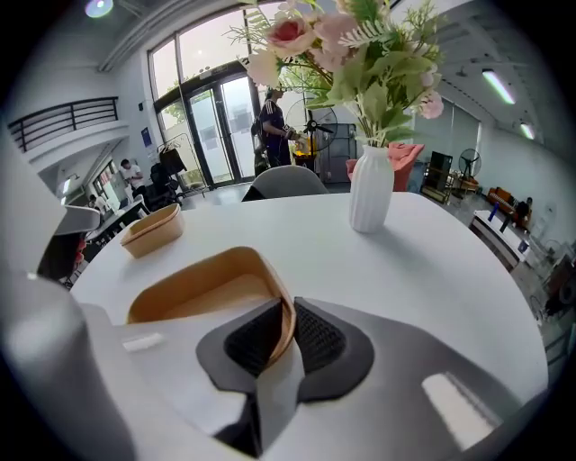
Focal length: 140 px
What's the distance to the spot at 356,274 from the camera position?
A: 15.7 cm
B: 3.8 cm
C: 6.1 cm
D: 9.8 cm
A: 15.7 cm
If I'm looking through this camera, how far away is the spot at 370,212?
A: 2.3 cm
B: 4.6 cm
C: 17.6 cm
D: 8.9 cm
C: 17.6 cm
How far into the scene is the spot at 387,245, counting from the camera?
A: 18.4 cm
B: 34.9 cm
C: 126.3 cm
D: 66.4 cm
A: 18.4 cm
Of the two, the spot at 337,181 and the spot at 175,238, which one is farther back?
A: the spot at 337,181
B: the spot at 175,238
A: the spot at 337,181
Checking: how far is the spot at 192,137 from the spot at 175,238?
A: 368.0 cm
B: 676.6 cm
A: 368.0 cm
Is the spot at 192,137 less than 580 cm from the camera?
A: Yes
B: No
A: Yes
